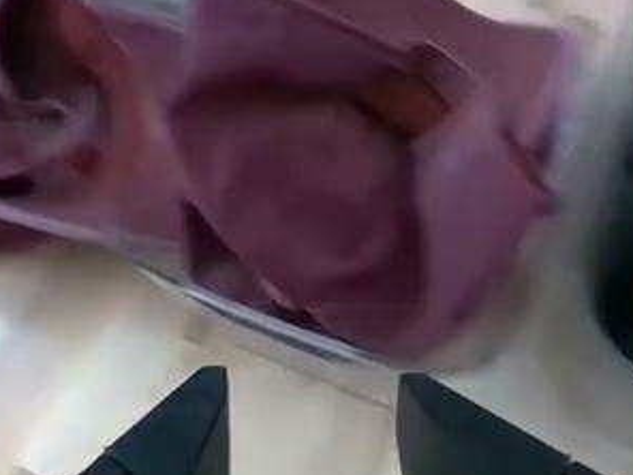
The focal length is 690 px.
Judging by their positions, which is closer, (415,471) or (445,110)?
(415,471)

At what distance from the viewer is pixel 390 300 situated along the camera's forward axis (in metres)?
0.319

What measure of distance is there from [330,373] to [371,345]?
0.041 meters

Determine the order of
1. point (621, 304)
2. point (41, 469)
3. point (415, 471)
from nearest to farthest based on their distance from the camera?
1. point (415, 471)
2. point (621, 304)
3. point (41, 469)

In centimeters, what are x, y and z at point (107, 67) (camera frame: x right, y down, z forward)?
(-13.1, -10.5, 42.8)

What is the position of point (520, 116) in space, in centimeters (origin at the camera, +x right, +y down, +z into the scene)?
(8.8, -5.2, 31.4)

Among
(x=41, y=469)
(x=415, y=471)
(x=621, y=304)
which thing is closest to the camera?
(x=415, y=471)

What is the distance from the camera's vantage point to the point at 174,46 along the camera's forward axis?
0.405 meters

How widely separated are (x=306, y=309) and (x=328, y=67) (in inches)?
4.22

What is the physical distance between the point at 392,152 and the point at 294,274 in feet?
0.278

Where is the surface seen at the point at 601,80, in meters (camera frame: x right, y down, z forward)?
(0.162, -0.089, 0.417)

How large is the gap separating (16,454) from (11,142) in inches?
7.96

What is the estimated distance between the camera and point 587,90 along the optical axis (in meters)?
0.415

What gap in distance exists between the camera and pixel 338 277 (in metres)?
0.313

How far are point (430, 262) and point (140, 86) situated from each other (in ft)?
0.729

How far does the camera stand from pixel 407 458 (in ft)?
0.323

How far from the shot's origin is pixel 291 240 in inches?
12.01

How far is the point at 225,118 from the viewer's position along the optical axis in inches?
11.57

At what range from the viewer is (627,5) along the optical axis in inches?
17.26

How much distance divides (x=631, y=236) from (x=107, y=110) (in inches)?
12.32

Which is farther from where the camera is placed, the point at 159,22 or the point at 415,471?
the point at 159,22

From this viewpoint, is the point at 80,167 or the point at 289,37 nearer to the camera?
the point at 289,37

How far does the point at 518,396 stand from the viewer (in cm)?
33.8
